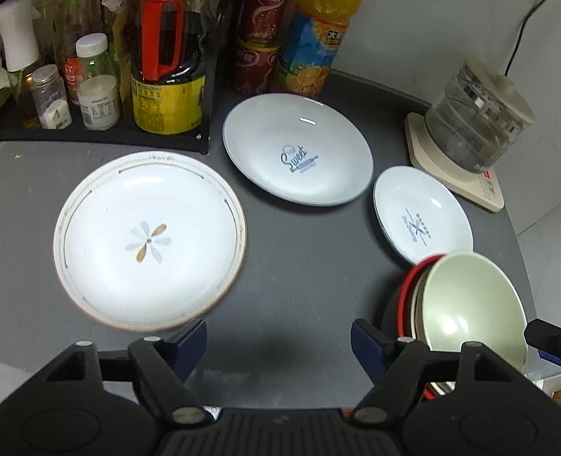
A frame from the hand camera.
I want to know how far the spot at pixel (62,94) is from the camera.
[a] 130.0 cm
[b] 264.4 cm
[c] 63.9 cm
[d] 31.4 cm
d
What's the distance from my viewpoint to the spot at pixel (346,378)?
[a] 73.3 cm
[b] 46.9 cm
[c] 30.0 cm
c
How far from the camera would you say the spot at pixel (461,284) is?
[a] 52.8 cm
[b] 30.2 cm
b
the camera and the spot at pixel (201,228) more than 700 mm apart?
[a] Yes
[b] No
b
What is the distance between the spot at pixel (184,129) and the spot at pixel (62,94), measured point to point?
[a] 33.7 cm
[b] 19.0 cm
b
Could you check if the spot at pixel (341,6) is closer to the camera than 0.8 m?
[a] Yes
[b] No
a
